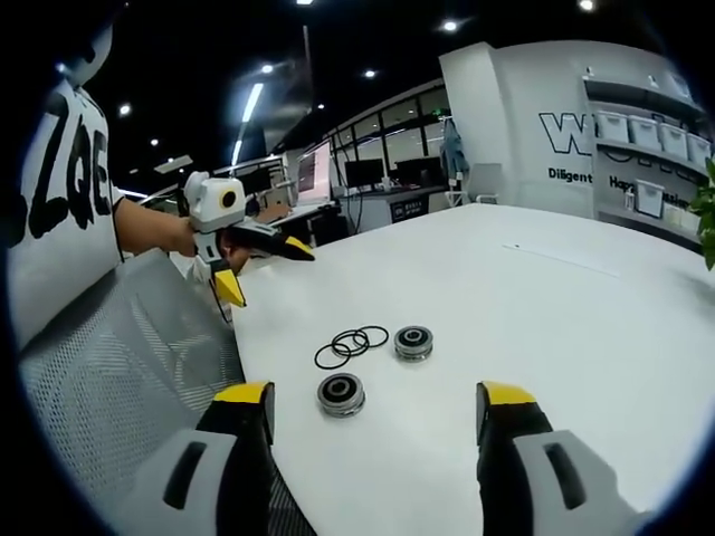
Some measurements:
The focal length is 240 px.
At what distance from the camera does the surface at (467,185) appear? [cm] 225.5 centimeters from the camera.
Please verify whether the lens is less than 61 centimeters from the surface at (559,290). Yes
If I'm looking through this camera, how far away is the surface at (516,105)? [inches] 63.5 inches from the camera.
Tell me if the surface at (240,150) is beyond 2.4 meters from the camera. Yes
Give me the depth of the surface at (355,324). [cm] I'd estimate 31.9 centimeters.
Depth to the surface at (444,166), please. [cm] It's 229.3 centimeters away.
